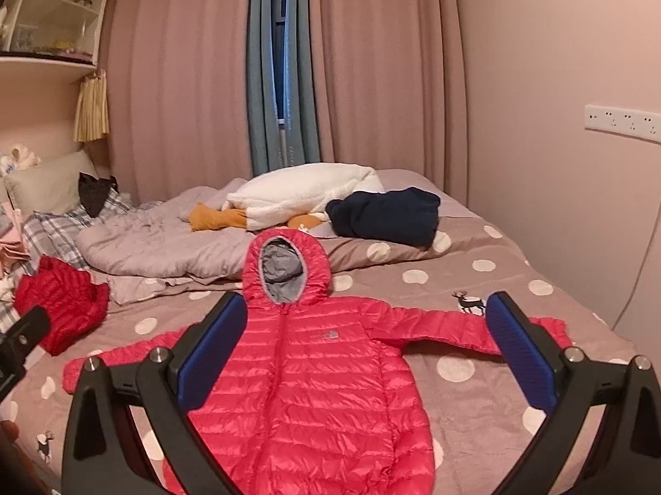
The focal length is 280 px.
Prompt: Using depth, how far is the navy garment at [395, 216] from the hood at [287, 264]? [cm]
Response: 32.5

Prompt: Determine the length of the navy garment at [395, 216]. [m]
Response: 0.322

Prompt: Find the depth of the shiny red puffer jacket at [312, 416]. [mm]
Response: 302

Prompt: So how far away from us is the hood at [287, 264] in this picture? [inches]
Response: 26.5

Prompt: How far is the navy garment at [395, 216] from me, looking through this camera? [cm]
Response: 80.1

